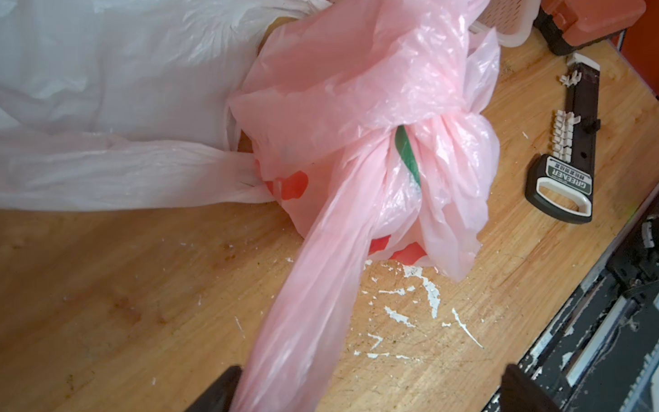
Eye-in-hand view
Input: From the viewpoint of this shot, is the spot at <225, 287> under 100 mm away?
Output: no
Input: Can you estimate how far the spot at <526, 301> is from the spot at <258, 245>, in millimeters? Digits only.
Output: 311
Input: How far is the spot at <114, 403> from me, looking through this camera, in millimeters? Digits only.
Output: 273
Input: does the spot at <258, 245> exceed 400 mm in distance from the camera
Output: no
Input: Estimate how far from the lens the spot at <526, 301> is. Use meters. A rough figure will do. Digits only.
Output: 0.33
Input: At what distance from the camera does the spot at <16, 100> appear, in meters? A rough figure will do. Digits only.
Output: 0.30
